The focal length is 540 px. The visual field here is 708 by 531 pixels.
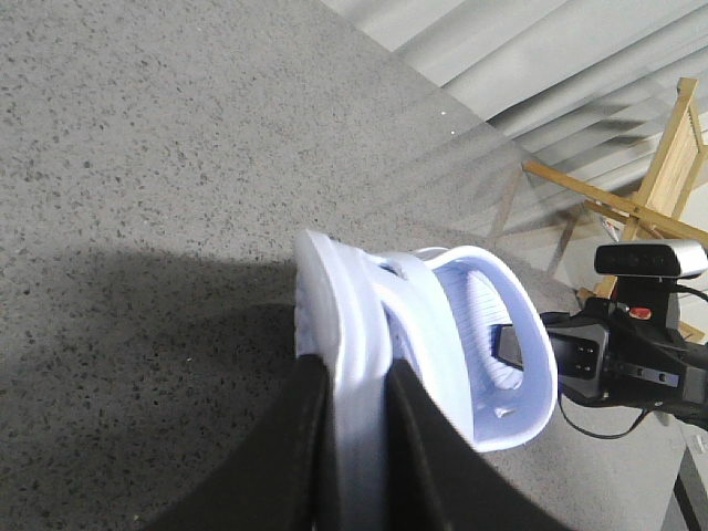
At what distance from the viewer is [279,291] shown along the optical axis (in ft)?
1.01

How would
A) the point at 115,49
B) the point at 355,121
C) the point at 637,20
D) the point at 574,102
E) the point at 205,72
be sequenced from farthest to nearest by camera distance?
the point at 574,102
the point at 637,20
the point at 355,121
the point at 205,72
the point at 115,49

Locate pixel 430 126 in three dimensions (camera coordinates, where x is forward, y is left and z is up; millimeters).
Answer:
(633, -88, 136)

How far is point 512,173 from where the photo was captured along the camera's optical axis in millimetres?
880

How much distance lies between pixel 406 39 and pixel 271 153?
0.33 metres

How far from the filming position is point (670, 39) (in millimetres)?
756

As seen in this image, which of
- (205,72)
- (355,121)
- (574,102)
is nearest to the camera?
(205,72)

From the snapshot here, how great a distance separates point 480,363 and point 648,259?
148 millimetres

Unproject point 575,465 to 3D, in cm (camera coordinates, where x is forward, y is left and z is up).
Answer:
(60.8, -24.4, -24.5)

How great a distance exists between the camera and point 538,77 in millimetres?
777

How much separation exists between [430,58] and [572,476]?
1.627 ft

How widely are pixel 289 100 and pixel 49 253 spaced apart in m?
0.23

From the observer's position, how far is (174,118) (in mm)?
290

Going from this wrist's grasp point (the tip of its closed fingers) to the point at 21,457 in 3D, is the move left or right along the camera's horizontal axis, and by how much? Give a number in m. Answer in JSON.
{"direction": "left", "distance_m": 0.106}

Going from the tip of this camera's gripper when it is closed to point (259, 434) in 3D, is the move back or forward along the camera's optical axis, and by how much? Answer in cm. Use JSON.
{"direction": "back", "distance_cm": 3.4}

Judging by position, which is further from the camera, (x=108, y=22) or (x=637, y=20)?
(x=637, y=20)

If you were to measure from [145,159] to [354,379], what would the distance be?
0.20 metres

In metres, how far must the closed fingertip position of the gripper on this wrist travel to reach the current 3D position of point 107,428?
0.13

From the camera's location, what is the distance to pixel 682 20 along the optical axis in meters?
0.72

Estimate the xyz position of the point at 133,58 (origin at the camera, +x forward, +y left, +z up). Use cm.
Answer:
(28.2, 11.3, 9.5)

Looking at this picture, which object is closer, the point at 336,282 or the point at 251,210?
the point at 336,282

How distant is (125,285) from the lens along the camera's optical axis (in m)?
0.23

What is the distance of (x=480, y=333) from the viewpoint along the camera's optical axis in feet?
1.06

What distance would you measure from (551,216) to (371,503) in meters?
0.98

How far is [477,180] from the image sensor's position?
70.5 centimetres

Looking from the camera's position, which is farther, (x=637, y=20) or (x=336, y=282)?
(x=637, y=20)

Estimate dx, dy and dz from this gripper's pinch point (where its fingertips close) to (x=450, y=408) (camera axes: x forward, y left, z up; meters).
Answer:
(0.046, -0.029, -0.016)
